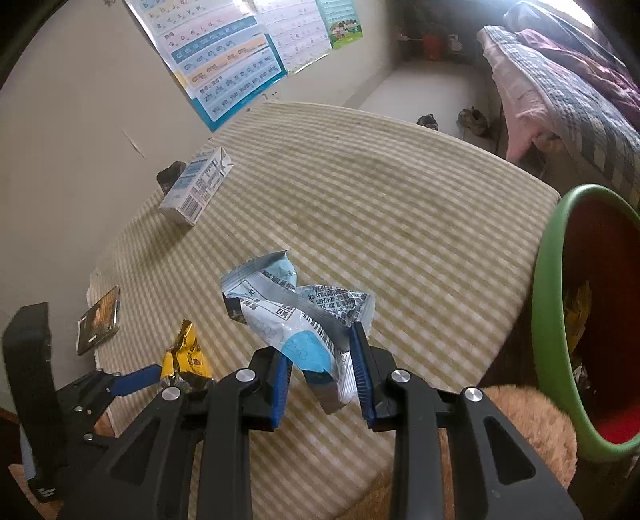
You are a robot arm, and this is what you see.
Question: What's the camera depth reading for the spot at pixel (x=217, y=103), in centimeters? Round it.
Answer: 55

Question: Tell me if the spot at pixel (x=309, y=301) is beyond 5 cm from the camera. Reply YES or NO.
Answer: YES

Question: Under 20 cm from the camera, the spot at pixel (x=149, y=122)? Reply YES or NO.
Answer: NO

